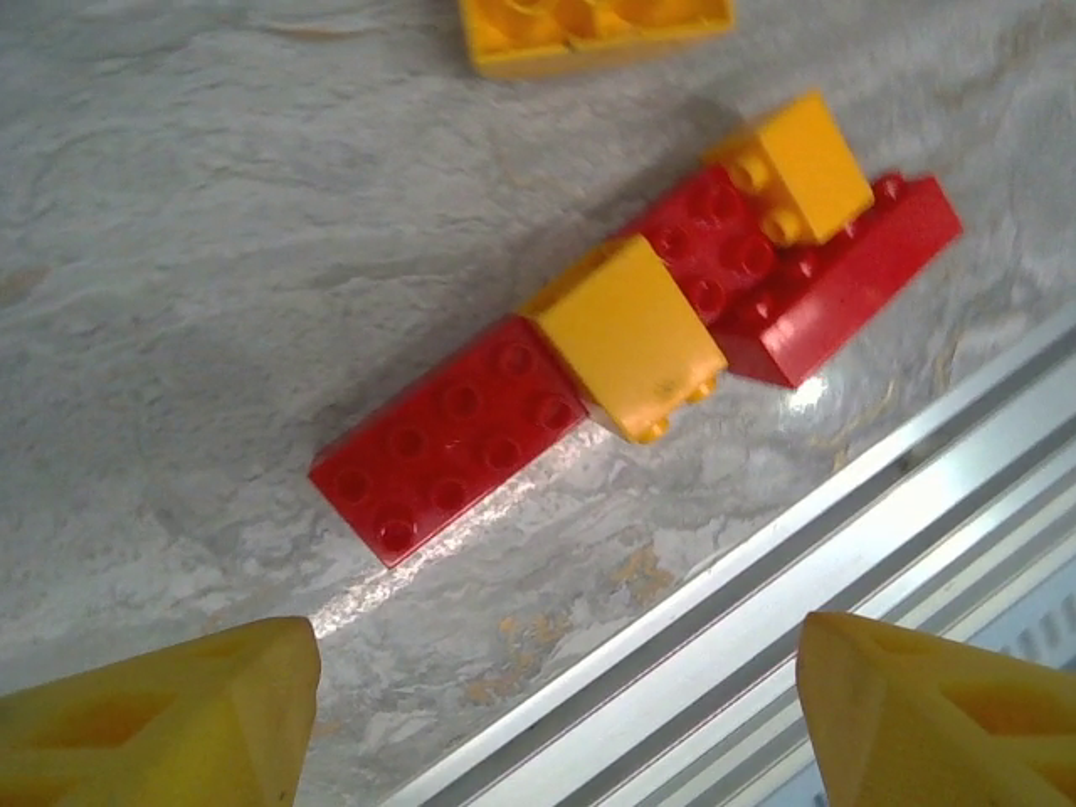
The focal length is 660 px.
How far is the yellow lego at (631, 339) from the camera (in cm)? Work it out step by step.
Physical size ≈ 3.2 cm
Opposite edges: (579, 379), (685, 300)
Apparent size = √((685 - 579)² + (379 - 300)²) = 132 px
Depth = focal length × physical size / apparent size = 660 × 3.2 / 132 = 16.0 cm
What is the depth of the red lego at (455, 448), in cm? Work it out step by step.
Physical size ≈ 3.2 cm
Opposite edges: (410, 388), (489, 493)
Apparent size = √((489 - 410)² + (493 - 388)²) = 131 px
Depth = focal length × physical size / apparent size = 660 × 3.2 / 131 = 16.1 cm
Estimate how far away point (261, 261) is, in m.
0.161
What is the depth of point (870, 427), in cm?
21.3
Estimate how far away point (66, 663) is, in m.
0.165
